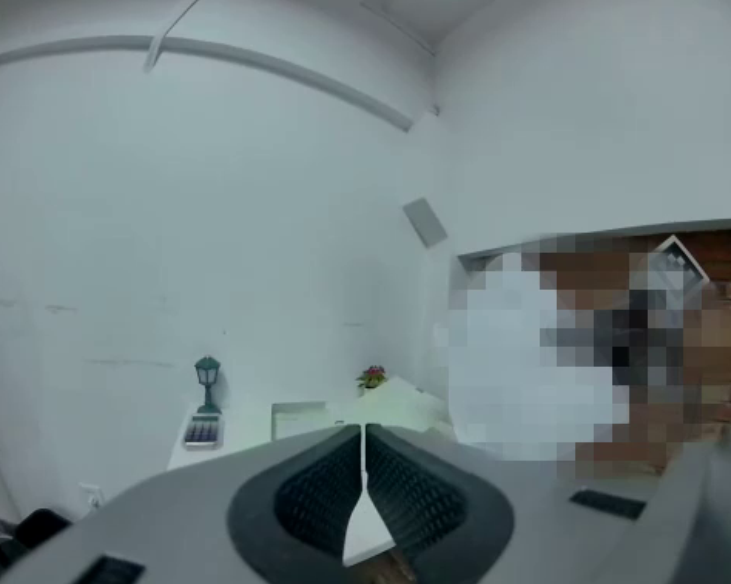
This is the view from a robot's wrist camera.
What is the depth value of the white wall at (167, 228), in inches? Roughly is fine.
Estimated at 23 inches.
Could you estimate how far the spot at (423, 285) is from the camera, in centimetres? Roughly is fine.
About 112 centimetres from the camera.
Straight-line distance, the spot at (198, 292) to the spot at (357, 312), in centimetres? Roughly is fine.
Looks like 58 centimetres.
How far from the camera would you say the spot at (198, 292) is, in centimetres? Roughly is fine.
Approximately 63 centimetres.
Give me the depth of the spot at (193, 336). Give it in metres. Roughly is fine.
About 0.61 metres.
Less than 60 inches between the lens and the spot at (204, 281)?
yes
